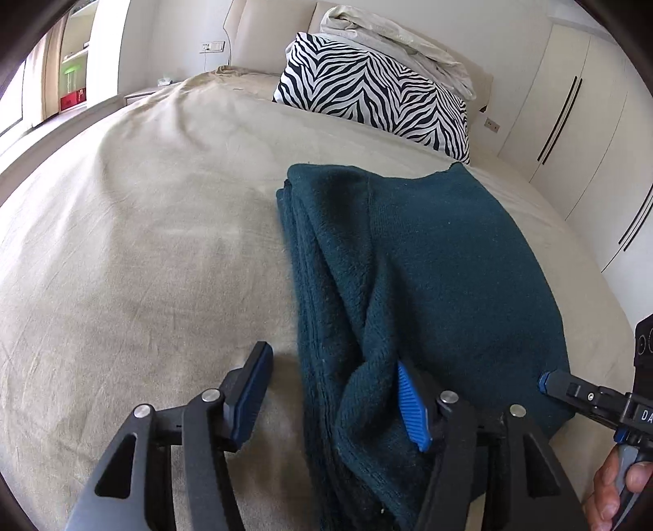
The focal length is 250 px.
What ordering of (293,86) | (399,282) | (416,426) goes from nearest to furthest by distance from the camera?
(416,426)
(399,282)
(293,86)

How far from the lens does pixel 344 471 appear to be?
8.6 centimetres

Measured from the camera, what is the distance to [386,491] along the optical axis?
0.234 ft

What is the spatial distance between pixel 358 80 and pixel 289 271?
0.63 metres

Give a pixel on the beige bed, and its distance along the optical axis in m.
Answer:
(143, 245), 0.129 m

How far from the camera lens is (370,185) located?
21.3 centimetres

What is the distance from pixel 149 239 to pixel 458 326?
0.692 ft

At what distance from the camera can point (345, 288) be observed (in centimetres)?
14.0

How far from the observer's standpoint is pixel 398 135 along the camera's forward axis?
578 mm

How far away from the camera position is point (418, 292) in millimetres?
154

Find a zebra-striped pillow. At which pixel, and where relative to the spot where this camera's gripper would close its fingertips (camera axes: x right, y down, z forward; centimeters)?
[376,94], offset (13.1, -52.8, 37.9)

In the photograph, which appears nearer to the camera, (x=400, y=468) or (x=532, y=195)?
(x=400, y=468)

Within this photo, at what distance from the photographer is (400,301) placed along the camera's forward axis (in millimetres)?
145

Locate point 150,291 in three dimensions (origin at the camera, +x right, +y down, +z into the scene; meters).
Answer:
(-0.097, 0.004, 0.113)

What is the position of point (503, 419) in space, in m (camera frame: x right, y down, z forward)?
(0.063, 0.048, 0.062)

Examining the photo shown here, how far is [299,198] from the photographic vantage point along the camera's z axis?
0.18 metres

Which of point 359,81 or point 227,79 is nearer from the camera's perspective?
point 359,81

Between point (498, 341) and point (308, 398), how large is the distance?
0.14 metres

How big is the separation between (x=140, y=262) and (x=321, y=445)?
5.60 inches
